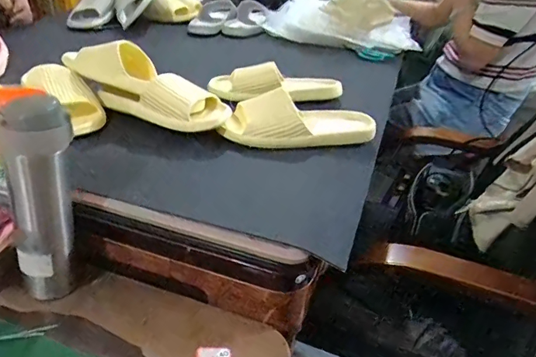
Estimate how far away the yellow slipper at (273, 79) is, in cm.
82.6
